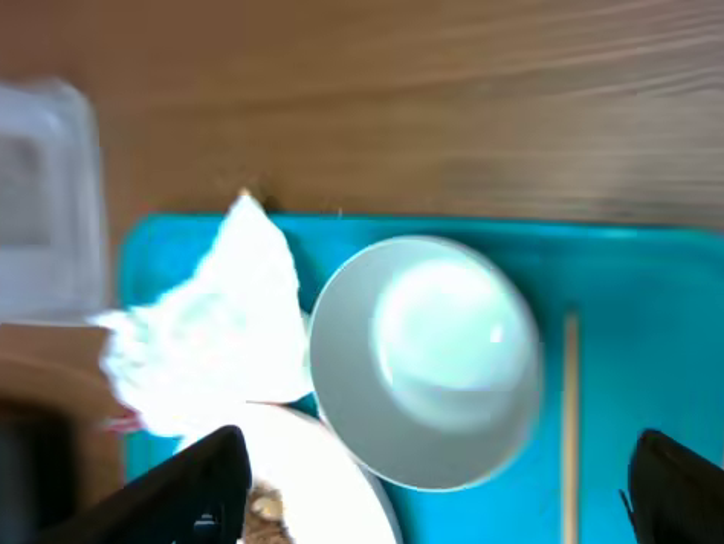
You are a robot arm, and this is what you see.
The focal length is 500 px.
[request] Suppose the planner mirrors the frame horizontally. Which side, left or right, holds the white napkin at (205, 350)?
[reply] right
[request] Is the teal tray at (666, 288)'s pixel x-coordinate less than half the image width?
[reply] no
[request] To get the teal tray at (666, 288) out of the picture by the shortest sideways route, do I slide it left or right?
[reply] right
